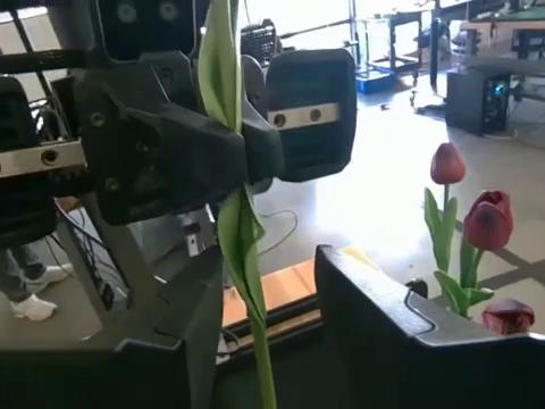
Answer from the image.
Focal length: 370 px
Would the leaf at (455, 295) survive a crop that discards everything to the left of the gripper?

yes

If this photo were rotated 360 degrees, which side would the leaf be on, right or left?

right

